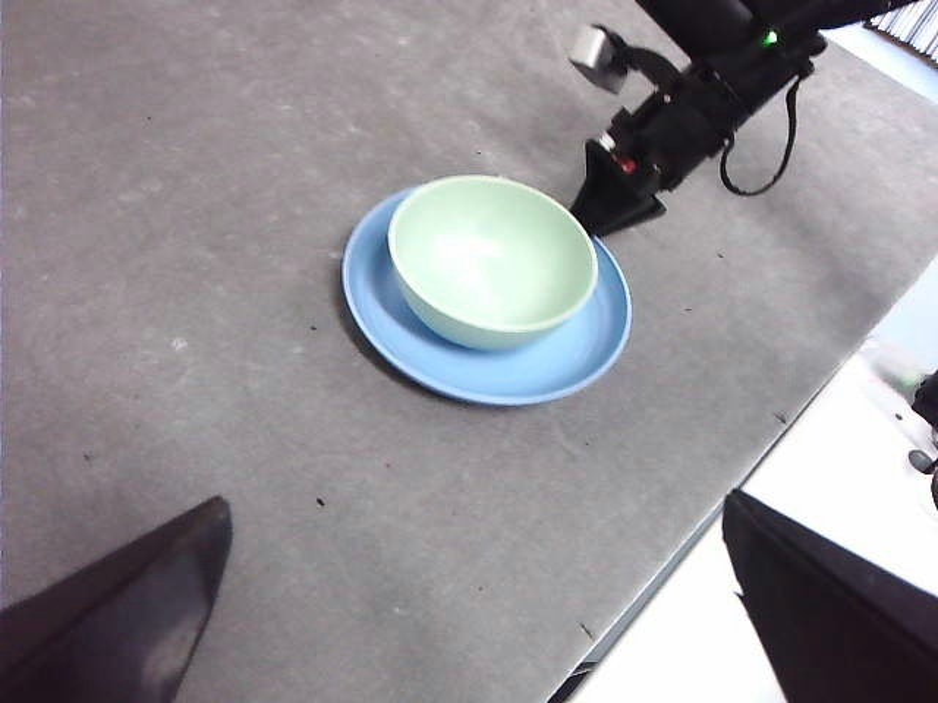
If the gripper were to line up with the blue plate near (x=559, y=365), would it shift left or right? Right
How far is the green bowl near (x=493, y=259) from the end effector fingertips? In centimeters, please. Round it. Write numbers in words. Thirty-seven centimetres
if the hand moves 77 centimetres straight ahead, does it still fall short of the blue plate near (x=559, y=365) No
